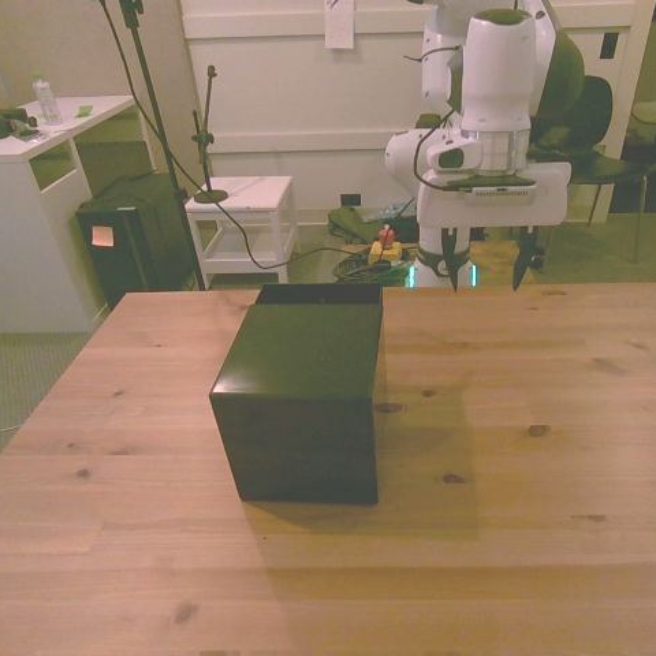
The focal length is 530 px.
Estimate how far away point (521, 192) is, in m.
0.693
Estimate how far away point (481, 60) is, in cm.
61.1
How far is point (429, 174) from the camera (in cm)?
68.8
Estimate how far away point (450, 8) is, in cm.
82.6
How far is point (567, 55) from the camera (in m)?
0.679
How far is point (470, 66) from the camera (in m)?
0.625
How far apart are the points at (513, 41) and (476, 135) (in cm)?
10.6
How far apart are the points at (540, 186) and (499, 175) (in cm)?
6.1
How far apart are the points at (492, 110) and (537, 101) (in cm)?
11.4
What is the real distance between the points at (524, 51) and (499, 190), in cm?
16.2
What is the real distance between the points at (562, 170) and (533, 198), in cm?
4.8
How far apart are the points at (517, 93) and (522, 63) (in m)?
0.031
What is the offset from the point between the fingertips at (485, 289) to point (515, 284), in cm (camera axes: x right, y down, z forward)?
3.9, -0.5, -1.6
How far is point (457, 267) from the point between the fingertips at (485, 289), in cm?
5.9
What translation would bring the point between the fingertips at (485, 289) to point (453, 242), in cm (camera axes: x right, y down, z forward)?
-5.4, -6.1, -4.0
